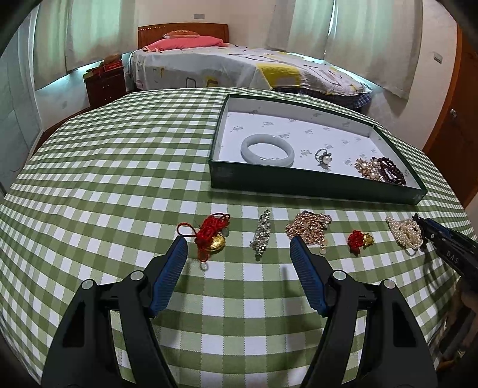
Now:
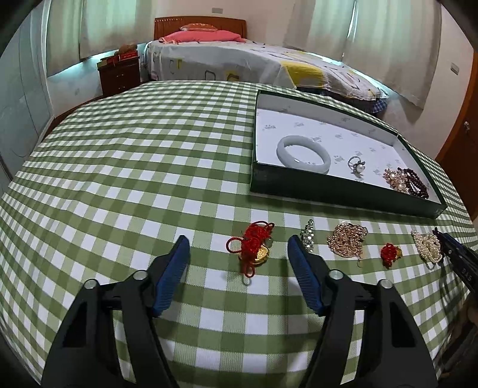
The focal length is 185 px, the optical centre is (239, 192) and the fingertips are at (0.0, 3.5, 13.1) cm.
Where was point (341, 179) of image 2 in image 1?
[305, 171]
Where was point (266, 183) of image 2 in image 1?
[226, 179]
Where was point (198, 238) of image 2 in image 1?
[164, 230]
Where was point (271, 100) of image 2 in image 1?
[241, 102]
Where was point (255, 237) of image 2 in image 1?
[208, 226]
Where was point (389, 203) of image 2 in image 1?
[359, 192]
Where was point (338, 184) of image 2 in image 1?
[302, 176]
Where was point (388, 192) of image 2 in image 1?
[358, 180]
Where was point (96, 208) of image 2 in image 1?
[82, 211]
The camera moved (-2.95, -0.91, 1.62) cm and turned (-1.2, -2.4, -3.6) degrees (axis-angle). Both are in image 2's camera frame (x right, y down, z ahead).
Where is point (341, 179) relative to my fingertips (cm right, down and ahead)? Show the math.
Match in image 1: (305, 171)
Lens distortion: too large to triangulate
Depth by eye ~ 14.3 cm
Right of the camera ~ 8.9 cm
Down from the camera ~ -1.2 cm
From the fingertips = (right, down, depth) - fingertips = (8.9, -1.2, 14.3) - (0.0, 3.5, 13.1) = (8.9, -4.7, 1.2) cm
Between the fingers? no
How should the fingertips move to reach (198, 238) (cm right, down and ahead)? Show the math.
Match in image 1: (164, 230)
Lens distortion: too large to triangulate
Depth by eye ~ 13.6 cm
Right of the camera = (x - centre x) * depth / focal length = (198 - 239) * 13.6 / 185 = -3.0 cm
Down from the camera = (y - centre y) * depth / focal length = (238 - 192) * 13.6 / 185 = 3.4 cm
From the fingertips = (right, down, depth) - fingertips = (-3.0, 3.4, 13.6) - (0.0, 3.5, 13.1) = (-3.0, -0.1, 0.5) cm
Between the fingers? maybe
